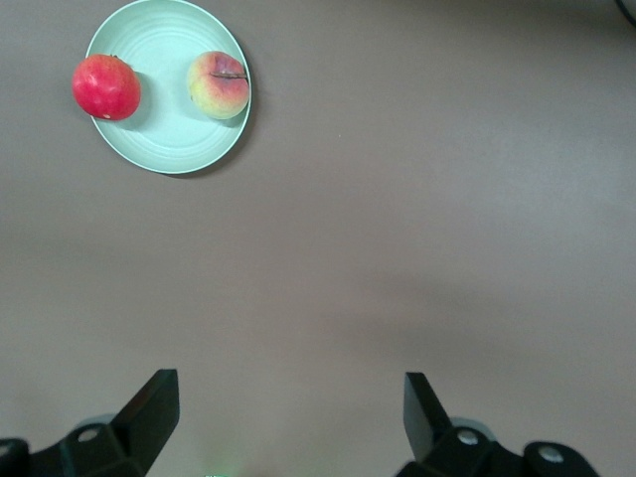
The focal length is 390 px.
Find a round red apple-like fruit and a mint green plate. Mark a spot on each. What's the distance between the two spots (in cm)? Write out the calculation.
Round red apple-like fruit: at (106, 86), depth ≈ 46.8 cm
Mint green plate: at (157, 35), depth ≈ 52.1 cm
Difference in the image plane ≈ 10.0 cm
Depth difference = 52.1 − 46.8 = 5.3 cm
Distance = √(difference in the image plane² + depth difference²) = √(10.0² + 5.3²) = 11.3 cm
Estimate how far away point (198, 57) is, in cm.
49.7
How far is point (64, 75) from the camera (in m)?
0.538
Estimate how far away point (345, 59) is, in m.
0.539
